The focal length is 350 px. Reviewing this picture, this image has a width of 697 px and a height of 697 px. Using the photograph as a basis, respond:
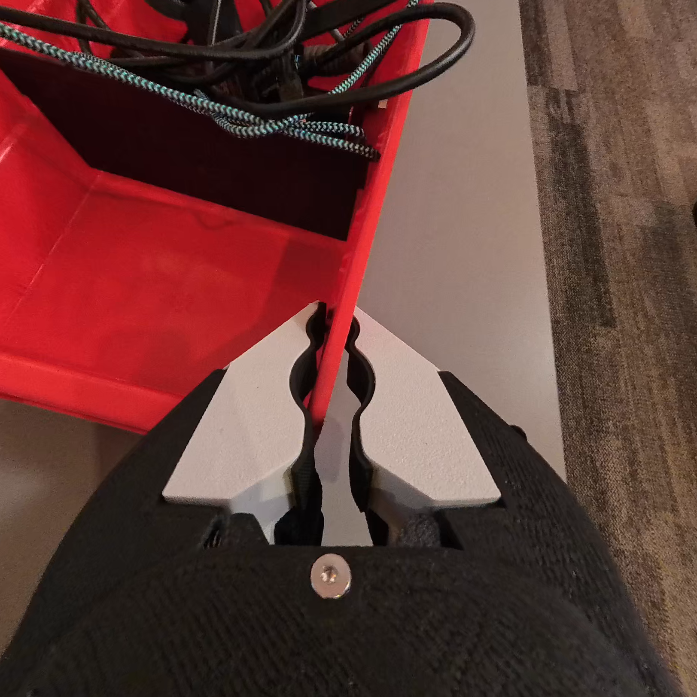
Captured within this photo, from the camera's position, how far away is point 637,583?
84.9 cm

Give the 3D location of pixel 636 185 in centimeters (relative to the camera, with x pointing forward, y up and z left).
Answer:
(122.9, 56.7, -98.7)

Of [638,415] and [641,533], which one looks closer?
[641,533]

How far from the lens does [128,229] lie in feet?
0.699

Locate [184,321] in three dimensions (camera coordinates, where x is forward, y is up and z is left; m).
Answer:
(0.201, 0.017, 0.099)

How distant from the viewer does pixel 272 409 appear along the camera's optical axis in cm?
8.4

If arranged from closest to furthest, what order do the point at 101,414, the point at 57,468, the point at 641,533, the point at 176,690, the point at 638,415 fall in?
the point at 176,690
the point at 101,414
the point at 57,468
the point at 641,533
the point at 638,415

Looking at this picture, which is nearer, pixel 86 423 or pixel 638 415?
pixel 86 423

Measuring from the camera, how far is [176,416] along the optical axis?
0.080m

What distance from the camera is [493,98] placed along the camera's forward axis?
0.288m

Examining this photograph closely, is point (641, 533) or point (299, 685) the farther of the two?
point (641, 533)

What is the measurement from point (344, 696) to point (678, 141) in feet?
6.319

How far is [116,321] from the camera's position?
0.646 ft

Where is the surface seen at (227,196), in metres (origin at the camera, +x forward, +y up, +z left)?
(0.207, 0.095, 0.076)

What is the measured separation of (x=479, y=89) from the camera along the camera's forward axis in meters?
0.291

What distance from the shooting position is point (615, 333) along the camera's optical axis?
1.043m

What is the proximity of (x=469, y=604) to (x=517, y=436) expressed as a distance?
0.039 meters

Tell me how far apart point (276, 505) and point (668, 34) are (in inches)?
96.12

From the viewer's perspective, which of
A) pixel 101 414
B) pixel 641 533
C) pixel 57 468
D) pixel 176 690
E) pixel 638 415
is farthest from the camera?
pixel 638 415

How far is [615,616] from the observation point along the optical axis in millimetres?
53

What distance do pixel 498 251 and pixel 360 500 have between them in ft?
0.701

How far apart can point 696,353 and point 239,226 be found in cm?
134.9

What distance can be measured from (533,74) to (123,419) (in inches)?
73.25
